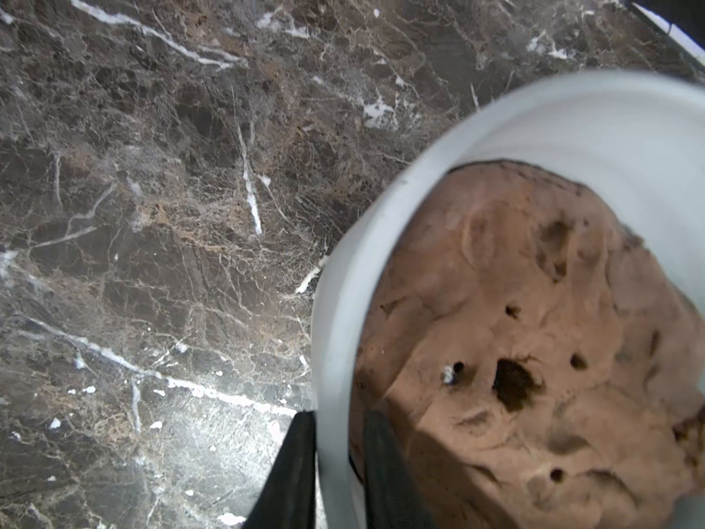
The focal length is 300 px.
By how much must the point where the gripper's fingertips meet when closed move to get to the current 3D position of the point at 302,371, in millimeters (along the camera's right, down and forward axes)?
(-38, 33, 144)

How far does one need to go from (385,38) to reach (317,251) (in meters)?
0.19

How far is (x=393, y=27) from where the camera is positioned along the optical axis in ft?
0.85

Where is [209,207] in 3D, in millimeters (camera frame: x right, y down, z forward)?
(-113, -42, 228)

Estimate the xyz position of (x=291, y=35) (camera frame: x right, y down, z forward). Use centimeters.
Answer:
(-5.2, -18.1, 24.3)

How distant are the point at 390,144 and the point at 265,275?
149 millimetres

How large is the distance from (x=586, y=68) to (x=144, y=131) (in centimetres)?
40.8

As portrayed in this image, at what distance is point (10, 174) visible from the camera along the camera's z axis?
20.2 centimetres

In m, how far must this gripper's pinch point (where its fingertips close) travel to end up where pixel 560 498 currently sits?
0.09

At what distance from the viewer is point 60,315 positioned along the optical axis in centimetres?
20.6

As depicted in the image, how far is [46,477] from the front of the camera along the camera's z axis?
202mm

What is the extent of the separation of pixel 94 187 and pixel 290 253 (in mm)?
151

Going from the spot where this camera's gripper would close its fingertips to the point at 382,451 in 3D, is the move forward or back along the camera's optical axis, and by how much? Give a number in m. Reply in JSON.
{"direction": "back", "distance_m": 0.021}

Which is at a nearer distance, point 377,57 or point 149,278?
point 149,278

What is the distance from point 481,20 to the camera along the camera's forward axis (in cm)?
27.7

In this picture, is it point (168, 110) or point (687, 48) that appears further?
point (687, 48)

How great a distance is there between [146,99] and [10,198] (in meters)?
0.12

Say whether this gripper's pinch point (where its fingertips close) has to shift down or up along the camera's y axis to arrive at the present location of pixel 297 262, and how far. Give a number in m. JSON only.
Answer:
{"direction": "up", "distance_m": 0.050}

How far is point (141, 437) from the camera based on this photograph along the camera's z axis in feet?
0.70

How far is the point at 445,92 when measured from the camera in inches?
10.58

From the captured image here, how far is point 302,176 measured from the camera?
0.24m

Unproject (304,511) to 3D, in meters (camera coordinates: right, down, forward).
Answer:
(-0.011, 0.054, 0.071)

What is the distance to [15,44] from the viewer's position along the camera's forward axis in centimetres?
20.3

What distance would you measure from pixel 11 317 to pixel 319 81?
282mm
